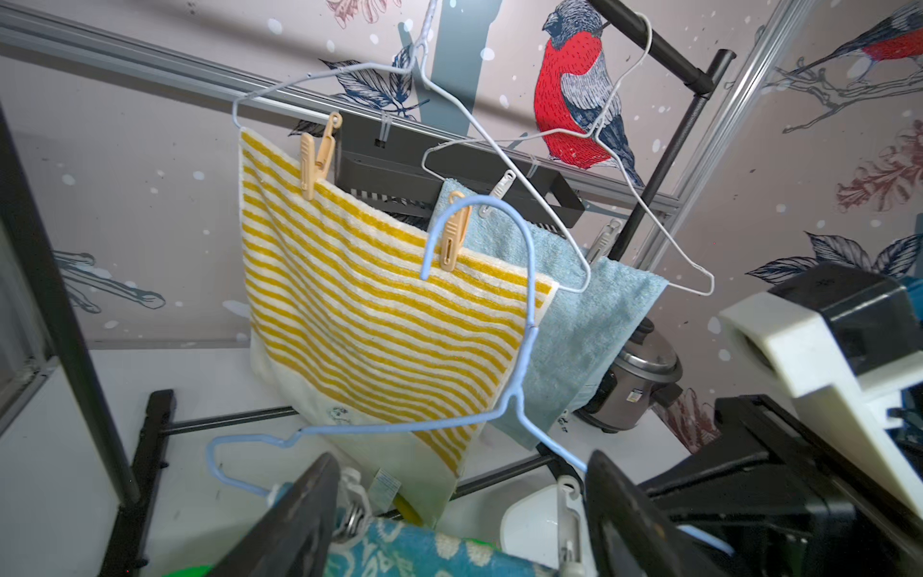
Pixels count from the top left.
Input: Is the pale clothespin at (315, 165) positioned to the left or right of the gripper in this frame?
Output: The pale clothespin at (315, 165)? left.
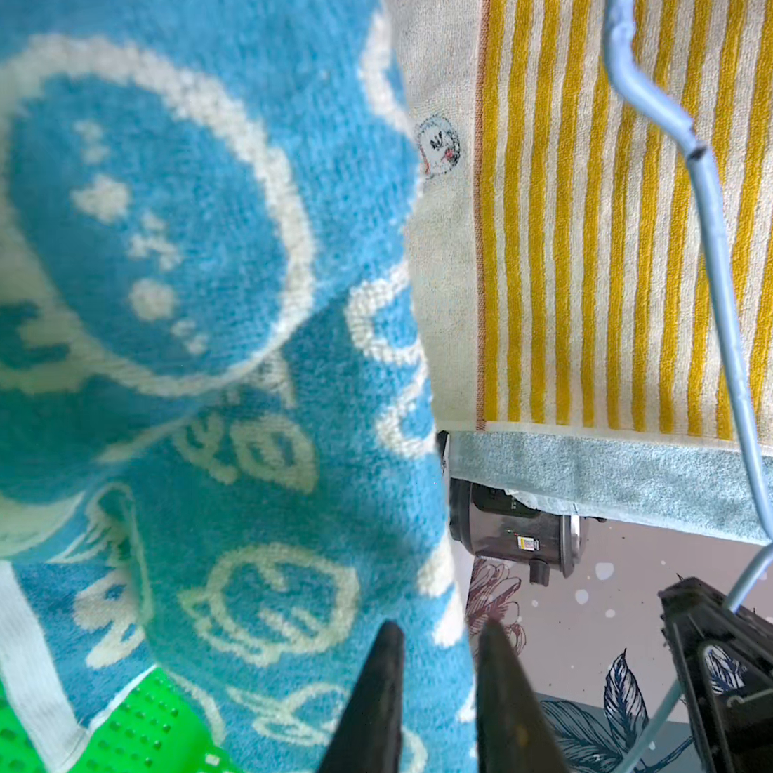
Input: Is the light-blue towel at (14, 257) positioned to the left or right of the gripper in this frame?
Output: The light-blue towel at (14, 257)? left.
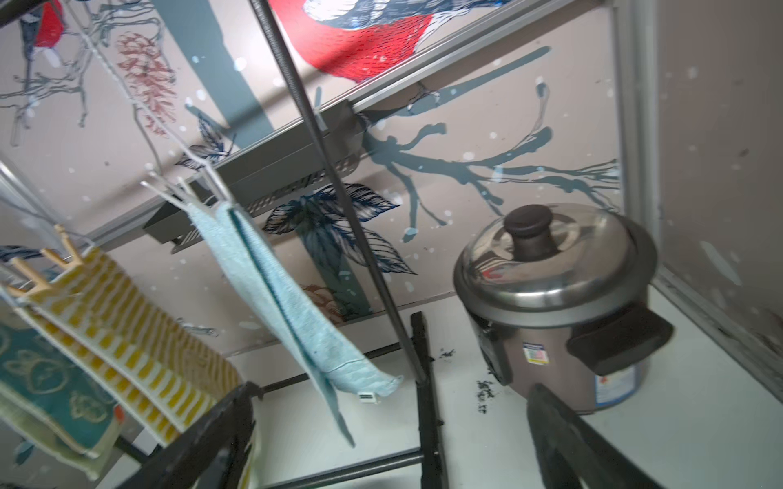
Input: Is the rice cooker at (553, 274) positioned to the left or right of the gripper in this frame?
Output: The rice cooker at (553, 274)? right.
